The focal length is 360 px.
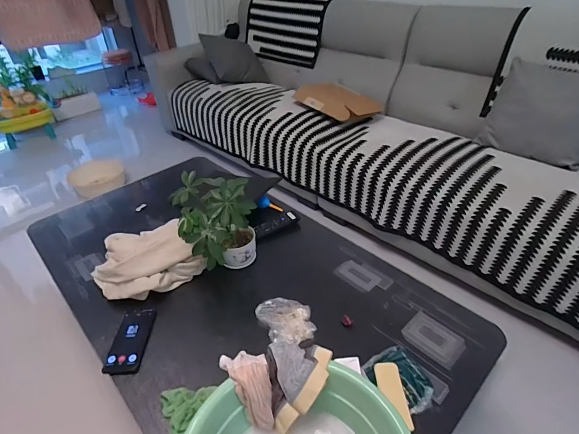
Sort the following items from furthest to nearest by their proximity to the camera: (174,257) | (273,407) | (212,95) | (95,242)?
1. (212,95)
2. (95,242)
3. (174,257)
4. (273,407)

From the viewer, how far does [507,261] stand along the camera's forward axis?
1.237m

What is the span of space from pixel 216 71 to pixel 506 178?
1.722m

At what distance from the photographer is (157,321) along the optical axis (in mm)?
857

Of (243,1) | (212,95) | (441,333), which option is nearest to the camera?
(441,333)

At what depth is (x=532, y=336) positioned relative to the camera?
4.456 feet

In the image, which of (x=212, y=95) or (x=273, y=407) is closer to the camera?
(x=273, y=407)

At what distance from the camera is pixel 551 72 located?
131.8cm

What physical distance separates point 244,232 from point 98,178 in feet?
4.974

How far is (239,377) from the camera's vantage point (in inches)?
23.74

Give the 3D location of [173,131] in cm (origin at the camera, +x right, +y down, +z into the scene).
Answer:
(-83.5, -61.2, 256.8)

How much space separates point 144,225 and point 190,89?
146.1 centimetres

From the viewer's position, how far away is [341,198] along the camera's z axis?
168.3 centimetres

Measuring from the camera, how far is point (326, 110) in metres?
1.791

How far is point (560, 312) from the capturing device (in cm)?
118.3

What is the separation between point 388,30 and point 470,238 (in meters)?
1.148

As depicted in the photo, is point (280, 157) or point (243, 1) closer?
point (280, 157)

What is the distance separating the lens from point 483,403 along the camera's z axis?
1.598 metres

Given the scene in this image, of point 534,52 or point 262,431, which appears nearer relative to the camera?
point 262,431

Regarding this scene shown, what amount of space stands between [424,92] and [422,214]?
2.418ft

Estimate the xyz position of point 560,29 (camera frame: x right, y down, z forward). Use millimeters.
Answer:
(998, -691, 1316)

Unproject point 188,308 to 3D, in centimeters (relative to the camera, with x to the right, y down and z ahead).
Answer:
(-25.6, 23.2, 90.8)

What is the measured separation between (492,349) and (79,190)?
2.155 metres
